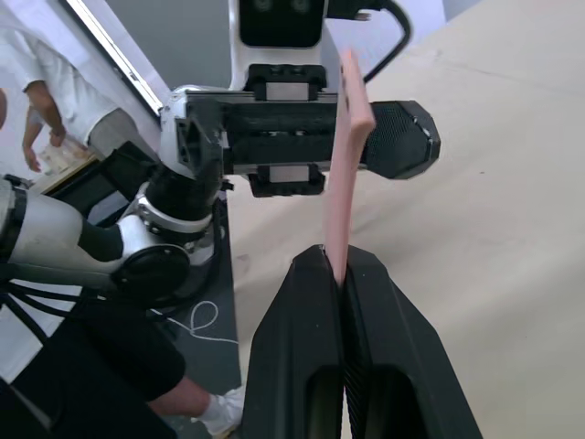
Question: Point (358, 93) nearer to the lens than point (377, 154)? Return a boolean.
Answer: True

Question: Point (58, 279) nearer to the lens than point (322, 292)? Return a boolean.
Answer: False

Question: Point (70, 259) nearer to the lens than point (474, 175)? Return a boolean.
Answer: True

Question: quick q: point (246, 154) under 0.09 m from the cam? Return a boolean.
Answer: False

